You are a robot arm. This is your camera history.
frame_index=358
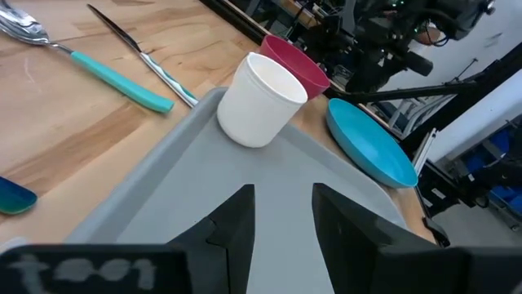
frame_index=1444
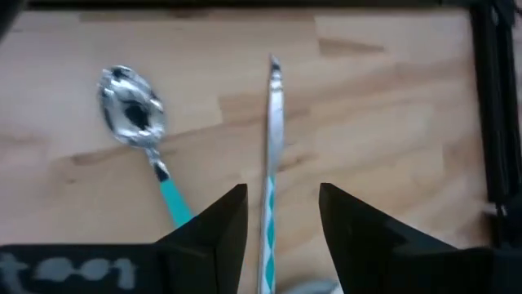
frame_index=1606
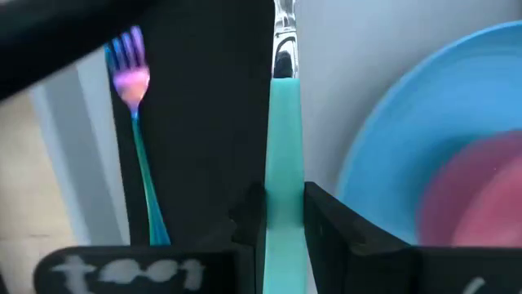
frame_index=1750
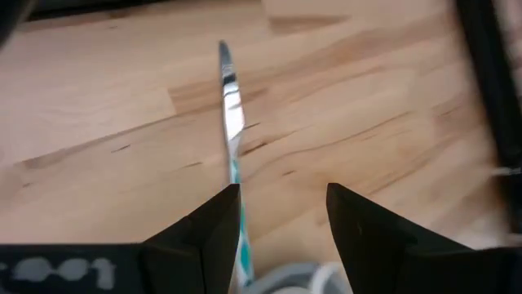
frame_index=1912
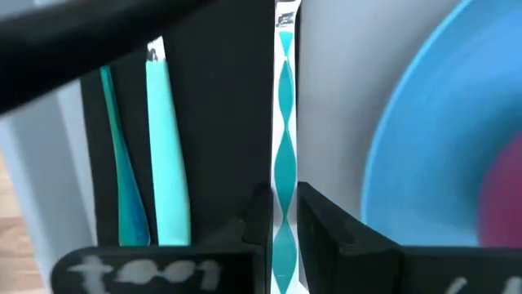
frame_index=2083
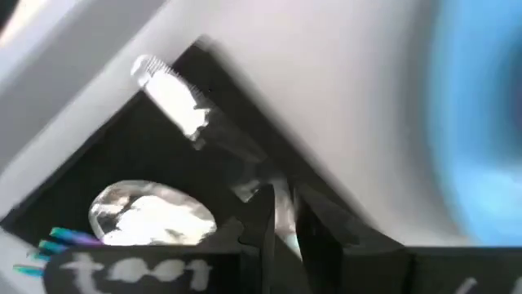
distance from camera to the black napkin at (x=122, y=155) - 11.8 cm.
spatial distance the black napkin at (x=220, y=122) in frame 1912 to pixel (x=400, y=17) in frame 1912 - 12.0 cm.
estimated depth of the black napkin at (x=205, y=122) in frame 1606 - 20.4 cm.
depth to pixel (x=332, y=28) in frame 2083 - 13.6 cm.
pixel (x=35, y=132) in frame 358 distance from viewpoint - 20.1 cm.
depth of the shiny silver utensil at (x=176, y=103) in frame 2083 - 11.7 cm.
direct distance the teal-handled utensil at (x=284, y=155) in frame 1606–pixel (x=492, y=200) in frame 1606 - 13.3 cm.
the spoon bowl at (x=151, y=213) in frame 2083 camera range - 11.4 cm.
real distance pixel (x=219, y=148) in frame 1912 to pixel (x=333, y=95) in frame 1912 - 7.7 cm.
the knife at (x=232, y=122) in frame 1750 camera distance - 24.1 cm.
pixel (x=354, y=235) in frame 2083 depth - 6.5 cm.
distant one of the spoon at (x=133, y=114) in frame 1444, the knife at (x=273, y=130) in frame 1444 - The knife.
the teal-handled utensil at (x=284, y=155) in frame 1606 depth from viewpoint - 9.5 cm.
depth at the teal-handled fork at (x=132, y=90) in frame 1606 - 19.1 cm.
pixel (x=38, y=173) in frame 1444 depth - 16.9 cm.
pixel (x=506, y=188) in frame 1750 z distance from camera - 38.2 cm.
